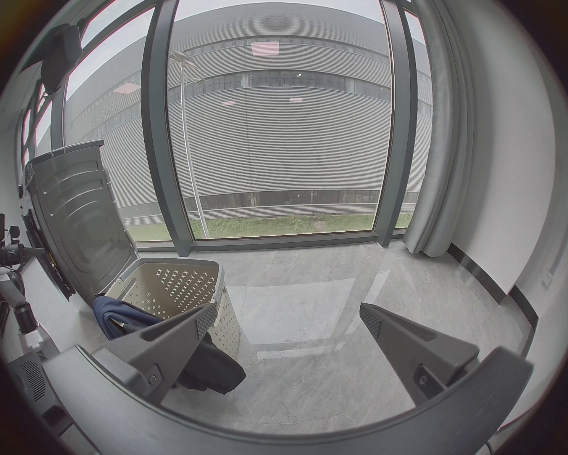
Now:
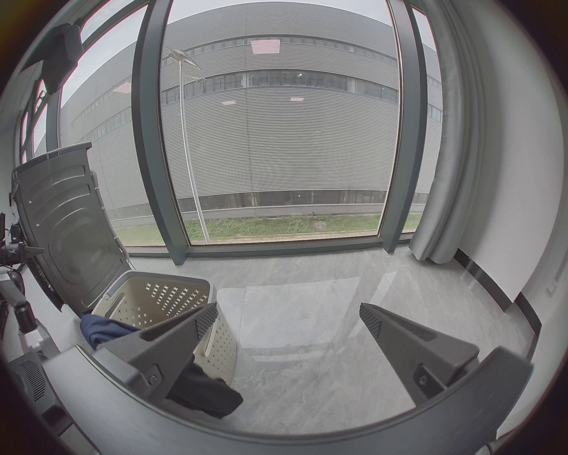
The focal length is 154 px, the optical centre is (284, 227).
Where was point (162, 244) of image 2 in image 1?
[168, 239]
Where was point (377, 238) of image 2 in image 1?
[371, 232]
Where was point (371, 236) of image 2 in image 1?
[366, 231]
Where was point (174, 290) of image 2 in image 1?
[184, 274]
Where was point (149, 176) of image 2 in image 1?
[157, 173]
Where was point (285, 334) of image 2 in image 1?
[285, 318]
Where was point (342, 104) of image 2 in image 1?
[337, 107]
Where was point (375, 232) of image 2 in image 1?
[370, 227]
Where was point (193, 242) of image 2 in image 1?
[197, 237]
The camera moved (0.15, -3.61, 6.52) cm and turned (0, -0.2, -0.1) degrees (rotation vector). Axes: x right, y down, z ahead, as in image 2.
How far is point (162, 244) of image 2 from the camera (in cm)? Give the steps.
In image 1: (168, 239)
Lens distortion: too large to triangulate
Estimated depth ~ 100.3 cm
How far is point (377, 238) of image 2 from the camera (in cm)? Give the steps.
In image 1: (371, 232)
Lens distortion: too large to triangulate
Estimated depth ~ 106.7 cm
